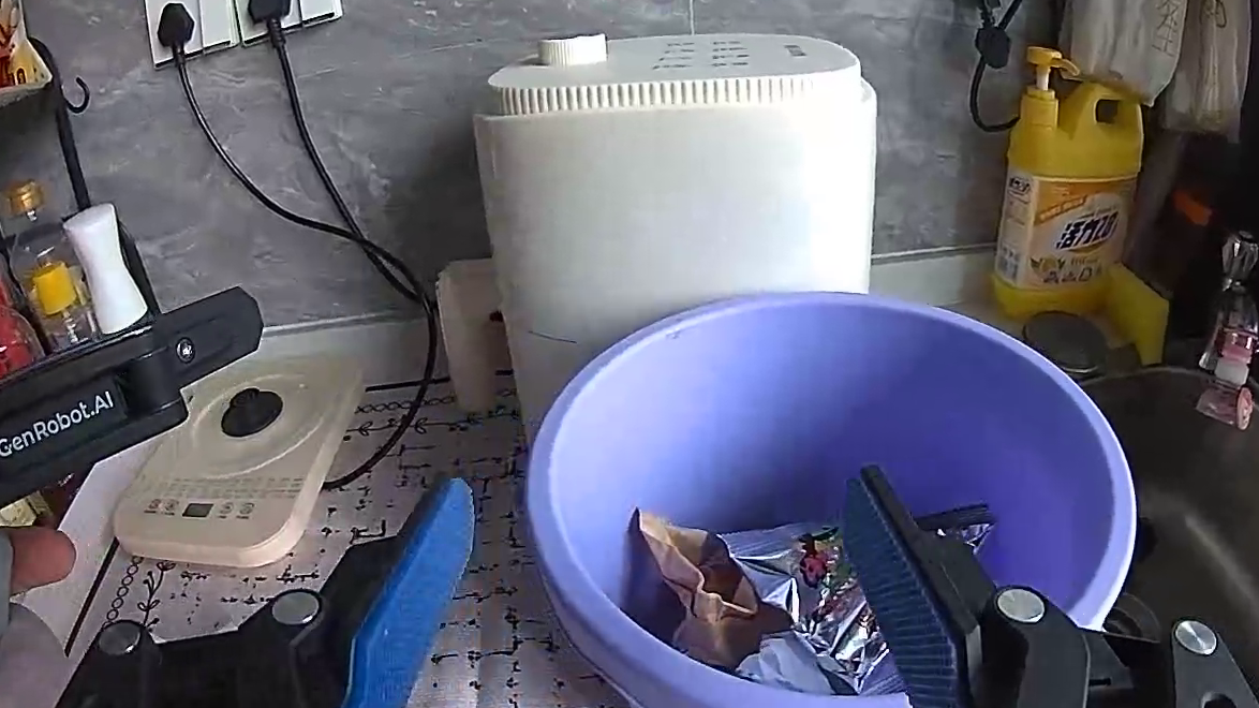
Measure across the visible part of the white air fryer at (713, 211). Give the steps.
Real span ≈ 18.4 cm
Opposite edges: (493, 244), (872, 188)
Span in the image = √((872 − 493)² + (244 − 188)²) = 383 px
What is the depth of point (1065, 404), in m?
0.201
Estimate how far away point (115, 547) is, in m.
0.347
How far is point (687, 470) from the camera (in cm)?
28.6
